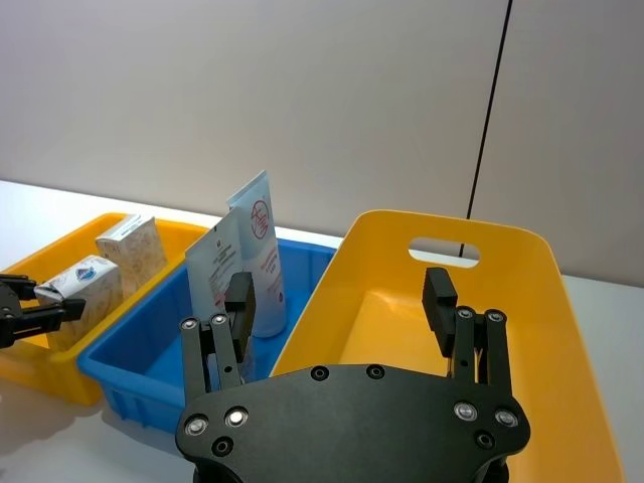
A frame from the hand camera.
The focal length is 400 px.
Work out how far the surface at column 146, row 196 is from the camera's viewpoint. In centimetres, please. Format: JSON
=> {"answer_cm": 73.1}
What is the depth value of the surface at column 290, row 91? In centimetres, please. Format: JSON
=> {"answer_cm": 53.3}
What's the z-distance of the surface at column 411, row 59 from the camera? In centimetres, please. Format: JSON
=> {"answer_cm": 46.1}
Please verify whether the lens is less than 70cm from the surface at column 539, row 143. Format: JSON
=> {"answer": true}
